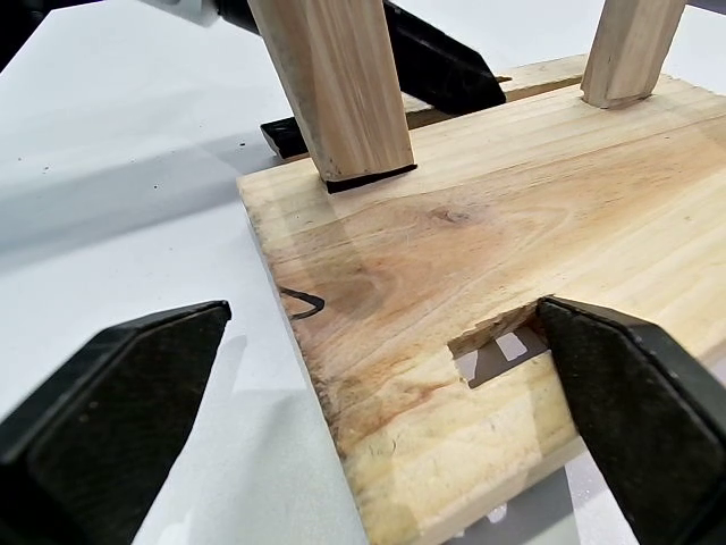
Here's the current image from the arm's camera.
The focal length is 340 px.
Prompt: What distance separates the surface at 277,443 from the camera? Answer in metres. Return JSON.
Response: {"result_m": 0.107}

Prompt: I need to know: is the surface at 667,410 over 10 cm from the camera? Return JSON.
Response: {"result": false}

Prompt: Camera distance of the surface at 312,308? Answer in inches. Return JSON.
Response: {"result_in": 4.0}

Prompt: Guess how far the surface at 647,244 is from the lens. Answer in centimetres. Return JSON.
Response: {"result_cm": 11.2}

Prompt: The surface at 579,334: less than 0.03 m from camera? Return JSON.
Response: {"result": false}

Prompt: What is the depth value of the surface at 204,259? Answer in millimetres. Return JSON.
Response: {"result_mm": 158}

